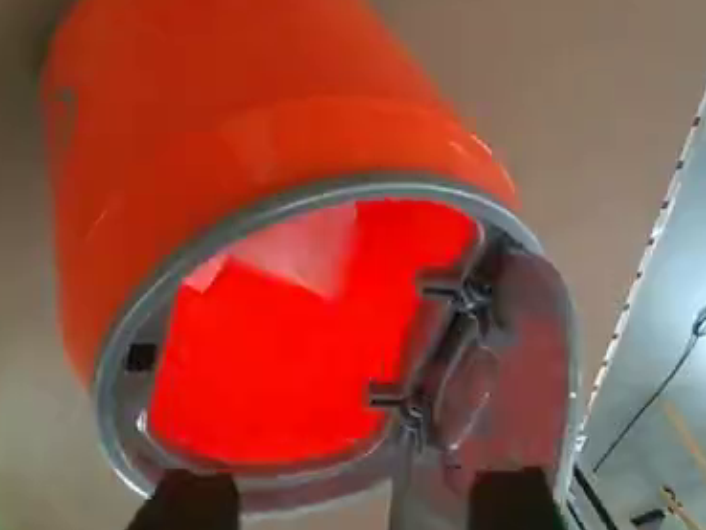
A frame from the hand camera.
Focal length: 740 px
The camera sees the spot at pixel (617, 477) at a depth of 2688mm.
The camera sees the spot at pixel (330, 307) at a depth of 330mm.
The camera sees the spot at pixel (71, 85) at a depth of 297mm.
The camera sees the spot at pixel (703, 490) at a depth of 3042mm.
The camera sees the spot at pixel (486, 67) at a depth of 445mm.
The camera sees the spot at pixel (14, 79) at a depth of 363mm.
